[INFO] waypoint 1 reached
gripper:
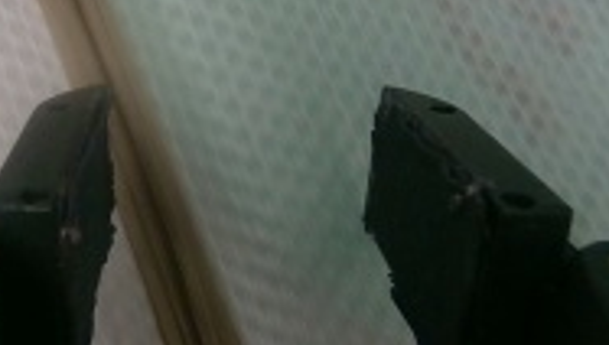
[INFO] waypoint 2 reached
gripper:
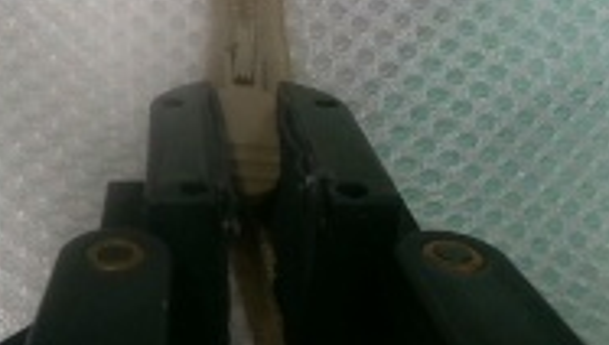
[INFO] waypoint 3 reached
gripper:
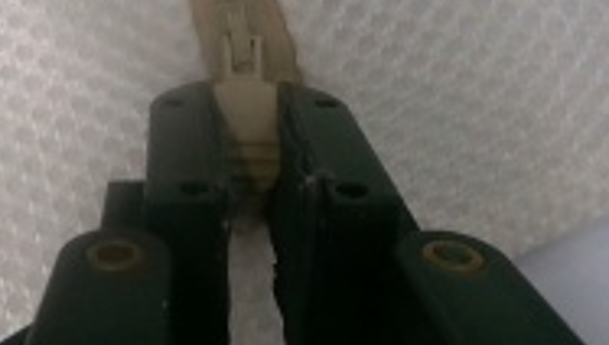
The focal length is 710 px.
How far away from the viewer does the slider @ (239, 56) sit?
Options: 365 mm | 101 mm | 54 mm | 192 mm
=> 101 mm
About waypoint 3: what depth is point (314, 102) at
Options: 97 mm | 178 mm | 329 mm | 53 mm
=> 97 mm
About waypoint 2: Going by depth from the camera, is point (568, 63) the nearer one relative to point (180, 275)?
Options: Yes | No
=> No
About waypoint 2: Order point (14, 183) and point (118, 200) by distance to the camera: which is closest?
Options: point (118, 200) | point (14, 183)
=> point (118, 200)
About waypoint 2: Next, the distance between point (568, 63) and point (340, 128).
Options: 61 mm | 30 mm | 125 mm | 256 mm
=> 61 mm
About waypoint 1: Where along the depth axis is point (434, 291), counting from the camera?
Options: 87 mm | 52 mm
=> 87 mm
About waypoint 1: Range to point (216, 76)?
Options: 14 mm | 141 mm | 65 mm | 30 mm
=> 141 mm
